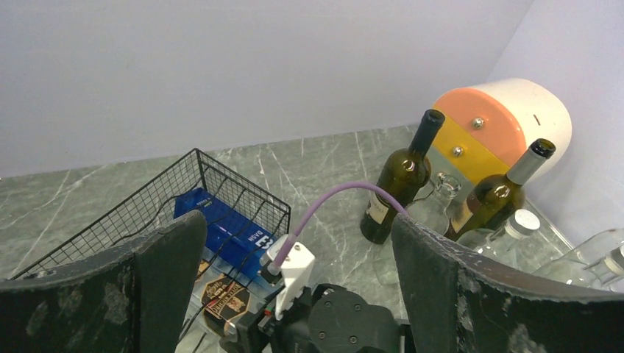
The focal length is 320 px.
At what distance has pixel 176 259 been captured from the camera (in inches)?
4.48

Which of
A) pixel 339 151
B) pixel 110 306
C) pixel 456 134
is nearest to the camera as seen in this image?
pixel 110 306

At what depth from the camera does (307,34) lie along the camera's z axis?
62.1 cm

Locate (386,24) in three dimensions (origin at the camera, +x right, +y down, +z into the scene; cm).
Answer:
(15.8, -32.2, 66.0)

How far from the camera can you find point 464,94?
61.1 cm

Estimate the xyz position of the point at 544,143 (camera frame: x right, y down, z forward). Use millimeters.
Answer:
(321, -49, 433)

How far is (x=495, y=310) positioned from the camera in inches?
2.62

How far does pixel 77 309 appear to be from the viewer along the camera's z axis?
65 mm

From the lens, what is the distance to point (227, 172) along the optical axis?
70.3 centimetres

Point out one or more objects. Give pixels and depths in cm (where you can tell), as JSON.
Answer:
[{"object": "label", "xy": [221, 294], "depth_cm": 43.1}, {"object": "rack", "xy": [199, 173]}]

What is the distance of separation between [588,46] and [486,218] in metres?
0.465

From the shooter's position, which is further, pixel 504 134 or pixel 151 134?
pixel 151 134

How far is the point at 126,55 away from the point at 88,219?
0.307m

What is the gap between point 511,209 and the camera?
0.496 meters

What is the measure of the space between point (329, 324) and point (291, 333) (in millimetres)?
90

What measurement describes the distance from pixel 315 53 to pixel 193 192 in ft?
1.208

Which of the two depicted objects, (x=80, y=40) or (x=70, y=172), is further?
(x=70, y=172)

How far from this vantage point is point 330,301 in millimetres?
286
